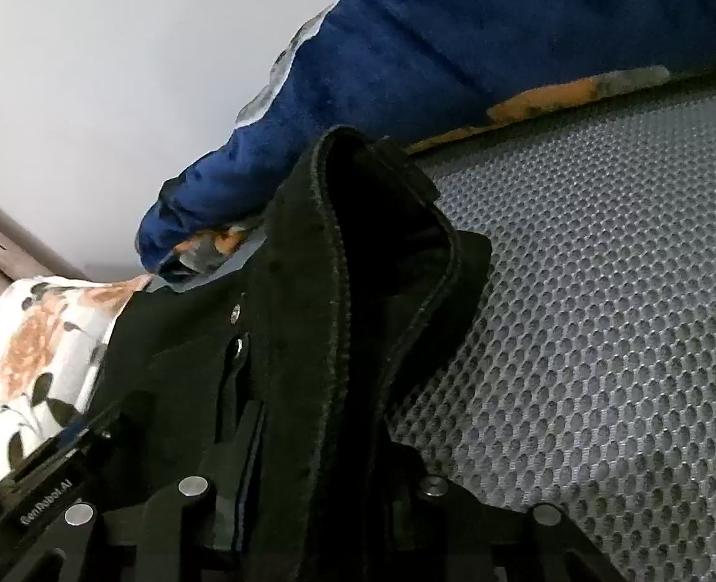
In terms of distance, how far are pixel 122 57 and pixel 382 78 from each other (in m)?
0.331

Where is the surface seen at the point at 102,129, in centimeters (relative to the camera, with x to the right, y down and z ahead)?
(-33.9, -22.8, 39.9)

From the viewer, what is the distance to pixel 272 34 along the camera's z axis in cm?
28.7

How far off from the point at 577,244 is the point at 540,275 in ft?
0.070

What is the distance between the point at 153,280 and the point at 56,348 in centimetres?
17.4

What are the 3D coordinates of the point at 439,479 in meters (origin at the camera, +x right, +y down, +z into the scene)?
(0.019, 0.042, 0.078)

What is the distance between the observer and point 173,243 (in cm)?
35.8

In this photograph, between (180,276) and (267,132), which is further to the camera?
(180,276)

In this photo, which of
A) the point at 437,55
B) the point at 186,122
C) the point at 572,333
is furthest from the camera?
the point at 186,122

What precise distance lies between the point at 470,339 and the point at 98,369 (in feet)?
1.542

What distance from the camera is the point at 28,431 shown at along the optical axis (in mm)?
324

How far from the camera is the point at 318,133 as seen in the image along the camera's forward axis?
22.8 cm

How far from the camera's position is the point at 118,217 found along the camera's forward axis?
55.9cm

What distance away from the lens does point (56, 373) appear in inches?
14.56

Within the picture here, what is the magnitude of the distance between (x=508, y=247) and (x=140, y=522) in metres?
0.163

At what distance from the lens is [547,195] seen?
0.158 meters

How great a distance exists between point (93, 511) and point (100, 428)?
0.125 m

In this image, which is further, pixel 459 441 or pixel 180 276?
pixel 180 276

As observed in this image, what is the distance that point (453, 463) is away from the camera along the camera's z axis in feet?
0.379

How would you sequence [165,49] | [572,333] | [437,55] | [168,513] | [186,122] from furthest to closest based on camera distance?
[186,122]
[165,49]
[437,55]
[572,333]
[168,513]

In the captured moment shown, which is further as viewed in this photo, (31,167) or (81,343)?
(31,167)

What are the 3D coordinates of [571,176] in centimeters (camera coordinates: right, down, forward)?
(10.4, -5.5, 15.7)

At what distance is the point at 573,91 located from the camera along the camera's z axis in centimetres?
16.5
